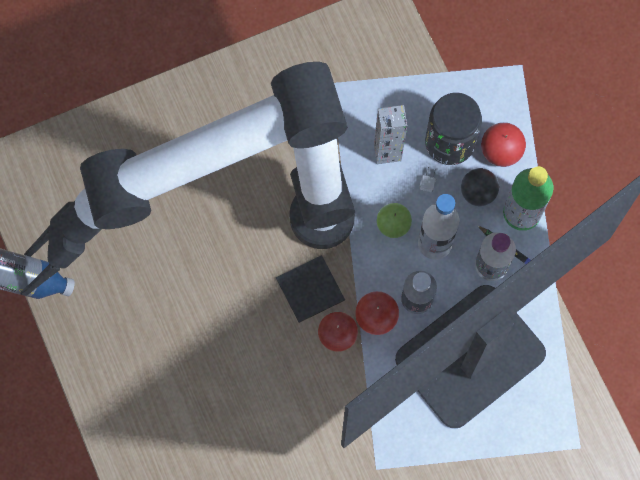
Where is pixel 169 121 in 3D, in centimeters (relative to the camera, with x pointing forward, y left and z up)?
(274.7, 26.9, 21.2)

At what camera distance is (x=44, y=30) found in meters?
3.604

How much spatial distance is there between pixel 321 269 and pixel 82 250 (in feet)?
1.548

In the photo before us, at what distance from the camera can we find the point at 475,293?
2649 mm

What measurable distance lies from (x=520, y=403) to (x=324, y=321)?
1.182 ft

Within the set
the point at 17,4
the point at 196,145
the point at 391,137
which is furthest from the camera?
the point at 17,4

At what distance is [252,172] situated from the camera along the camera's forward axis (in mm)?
2721

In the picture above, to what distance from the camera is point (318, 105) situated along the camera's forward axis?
6.934ft

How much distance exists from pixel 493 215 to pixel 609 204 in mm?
508

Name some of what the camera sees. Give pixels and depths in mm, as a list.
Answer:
- bottle (528,198): 2545 mm

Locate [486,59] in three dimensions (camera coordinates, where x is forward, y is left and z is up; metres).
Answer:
(3.587, -0.388, 0.421)

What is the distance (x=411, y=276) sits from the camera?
2572mm

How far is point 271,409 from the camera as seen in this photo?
2.601m

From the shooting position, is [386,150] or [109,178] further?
[386,150]

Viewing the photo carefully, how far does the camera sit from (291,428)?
2592mm

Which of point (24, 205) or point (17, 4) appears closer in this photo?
point (24, 205)

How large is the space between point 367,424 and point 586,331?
1.133m

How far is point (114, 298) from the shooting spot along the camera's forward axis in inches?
104.53
